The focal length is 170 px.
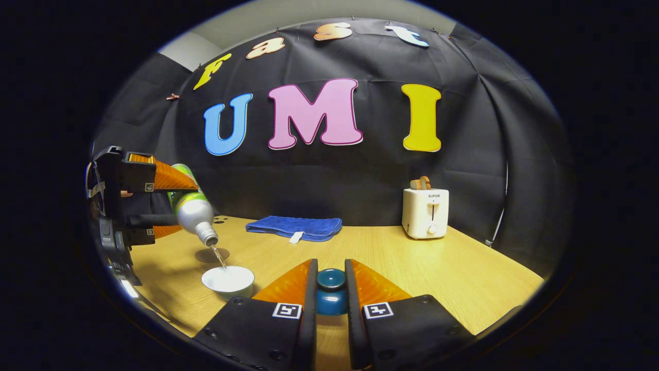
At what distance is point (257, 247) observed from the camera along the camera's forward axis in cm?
45.0

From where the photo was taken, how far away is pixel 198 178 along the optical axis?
76.0cm

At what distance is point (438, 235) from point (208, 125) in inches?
45.18

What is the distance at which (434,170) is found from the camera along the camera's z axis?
0.53 metres

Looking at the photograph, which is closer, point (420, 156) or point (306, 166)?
point (420, 156)

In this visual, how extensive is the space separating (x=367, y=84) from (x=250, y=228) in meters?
0.82

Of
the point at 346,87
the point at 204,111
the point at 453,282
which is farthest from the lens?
the point at 204,111

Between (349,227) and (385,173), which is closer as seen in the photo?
(385,173)

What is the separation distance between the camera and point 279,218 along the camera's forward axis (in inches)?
29.04

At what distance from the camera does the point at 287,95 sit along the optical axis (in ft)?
1.91

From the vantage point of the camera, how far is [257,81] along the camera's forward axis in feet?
1.93

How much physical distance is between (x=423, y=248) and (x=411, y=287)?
0.19 meters

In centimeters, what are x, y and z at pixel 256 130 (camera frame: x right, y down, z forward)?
(-33.4, -30.5, 64.7)

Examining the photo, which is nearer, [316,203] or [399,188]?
[399,188]

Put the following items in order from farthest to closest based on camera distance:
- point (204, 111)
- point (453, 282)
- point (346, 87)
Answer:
point (204, 111), point (346, 87), point (453, 282)

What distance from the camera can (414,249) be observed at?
37.2cm

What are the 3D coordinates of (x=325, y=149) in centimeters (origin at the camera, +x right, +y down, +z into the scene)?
(-2.0, -17.9, 62.2)

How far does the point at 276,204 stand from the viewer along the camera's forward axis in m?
0.73

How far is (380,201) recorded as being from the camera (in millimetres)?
634

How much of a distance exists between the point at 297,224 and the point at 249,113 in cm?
62.0

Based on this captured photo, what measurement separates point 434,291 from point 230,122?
98.8 centimetres

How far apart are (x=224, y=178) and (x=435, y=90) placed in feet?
3.55

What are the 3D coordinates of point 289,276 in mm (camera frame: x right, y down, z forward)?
(-32, 75, 108)
